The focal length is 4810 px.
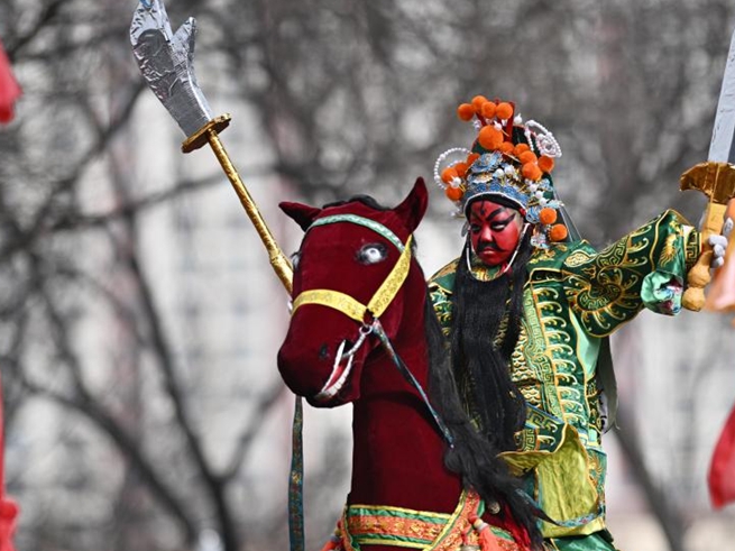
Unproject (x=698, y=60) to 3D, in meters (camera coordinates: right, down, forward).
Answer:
(2.51, -1.64, 36.52)

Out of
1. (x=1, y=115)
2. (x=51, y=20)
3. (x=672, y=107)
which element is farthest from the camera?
(x=672, y=107)

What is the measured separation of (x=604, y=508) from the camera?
15.9 meters

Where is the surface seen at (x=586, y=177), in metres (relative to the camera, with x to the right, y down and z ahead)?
(1.68, -0.75, 36.82)

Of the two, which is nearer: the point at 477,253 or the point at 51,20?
the point at 477,253

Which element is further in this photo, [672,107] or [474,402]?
[672,107]

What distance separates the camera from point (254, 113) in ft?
128

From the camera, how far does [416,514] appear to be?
46.1 ft

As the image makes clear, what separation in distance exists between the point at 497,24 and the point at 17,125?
5013 millimetres

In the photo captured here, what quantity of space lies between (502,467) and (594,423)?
151cm

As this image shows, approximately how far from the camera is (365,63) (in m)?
36.7

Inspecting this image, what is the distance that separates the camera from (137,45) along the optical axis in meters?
16.4

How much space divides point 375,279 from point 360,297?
12 cm

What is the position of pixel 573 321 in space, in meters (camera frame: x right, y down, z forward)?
(0.68, 0.15, 15.94)

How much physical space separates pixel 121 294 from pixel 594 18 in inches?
329

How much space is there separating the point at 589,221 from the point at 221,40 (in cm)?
328

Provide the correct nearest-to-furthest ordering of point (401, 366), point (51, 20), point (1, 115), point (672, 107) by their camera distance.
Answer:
point (1, 115) → point (401, 366) → point (51, 20) → point (672, 107)

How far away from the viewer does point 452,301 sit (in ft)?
52.4

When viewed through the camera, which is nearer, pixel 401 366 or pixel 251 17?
pixel 401 366

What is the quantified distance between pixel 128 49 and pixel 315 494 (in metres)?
7.48

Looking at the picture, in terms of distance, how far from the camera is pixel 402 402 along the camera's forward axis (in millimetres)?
14150

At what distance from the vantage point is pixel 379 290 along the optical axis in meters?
13.9

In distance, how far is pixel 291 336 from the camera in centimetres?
1352
